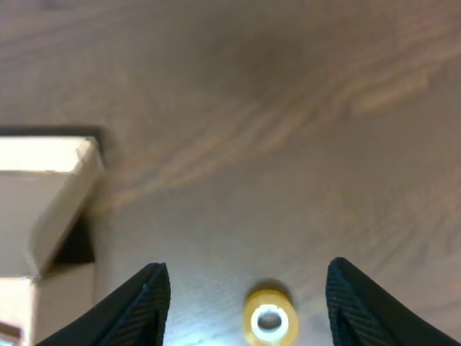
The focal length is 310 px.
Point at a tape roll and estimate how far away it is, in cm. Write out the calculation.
Position in the image: (269, 304)
Edge pixels: (243, 318), (297, 318)
Span in the image = 297 − 243 = 54 px
True span ≈ 5.3 cm
Depth = focal length × true span / span in the image = 310 × 5.3 / 54 = 30.4 cm
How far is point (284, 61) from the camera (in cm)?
35.4
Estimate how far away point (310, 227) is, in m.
0.332
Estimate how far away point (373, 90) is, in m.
0.350
